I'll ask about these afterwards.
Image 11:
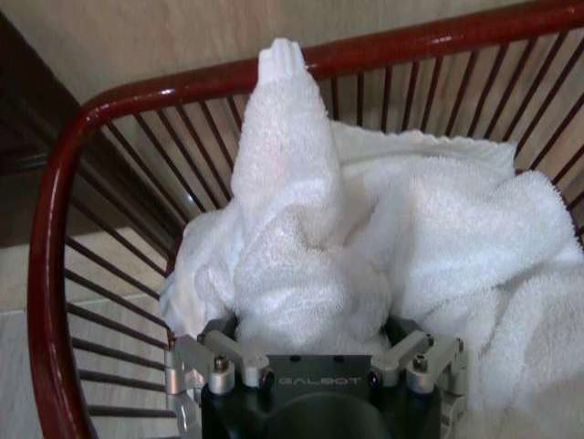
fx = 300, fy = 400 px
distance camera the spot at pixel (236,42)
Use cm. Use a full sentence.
From the viewpoint of this photo, the spot at pixel (236,42) is 21.3 centimetres away.
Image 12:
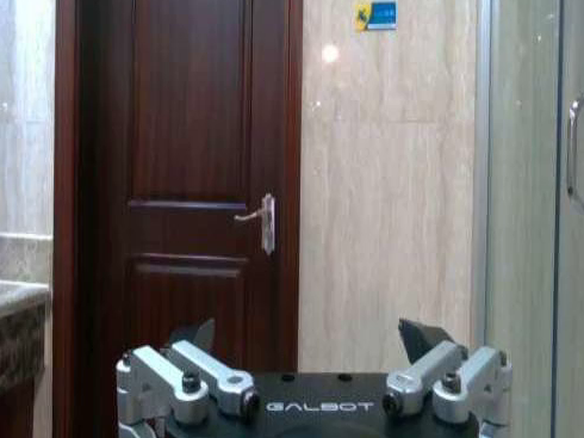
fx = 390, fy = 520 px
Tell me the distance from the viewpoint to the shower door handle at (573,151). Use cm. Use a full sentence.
The camera is separated from the shower door handle at (573,151) by 69.8 centimetres.
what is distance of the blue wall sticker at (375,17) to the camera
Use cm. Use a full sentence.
Looking through the camera, the blue wall sticker at (375,17) is about 117.5 centimetres away.
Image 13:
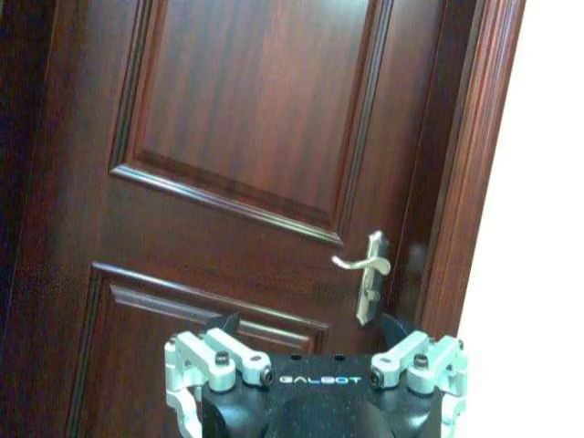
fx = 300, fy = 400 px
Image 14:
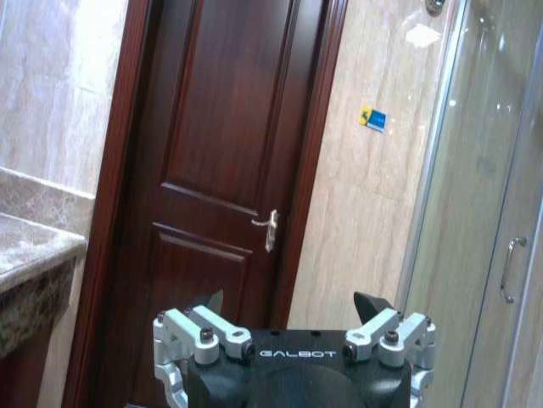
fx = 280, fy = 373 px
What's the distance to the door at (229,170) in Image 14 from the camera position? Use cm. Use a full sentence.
Looking through the camera, the door at (229,170) in Image 14 is about 123.7 centimetres away.
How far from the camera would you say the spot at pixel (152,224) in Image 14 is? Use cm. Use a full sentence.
Measured from the camera, the spot at pixel (152,224) in Image 14 is 117.8 centimetres away.
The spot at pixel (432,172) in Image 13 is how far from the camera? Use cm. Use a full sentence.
The camera is separated from the spot at pixel (432,172) in Image 13 by 55.7 centimetres.
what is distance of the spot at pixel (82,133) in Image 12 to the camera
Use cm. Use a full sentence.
The camera depth at the spot at pixel (82,133) in Image 12 is 130.5 centimetres.
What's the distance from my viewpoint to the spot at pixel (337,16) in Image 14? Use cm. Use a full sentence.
Measured from the camera, the spot at pixel (337,16) in Image 14 is 118.1 centimetres away.
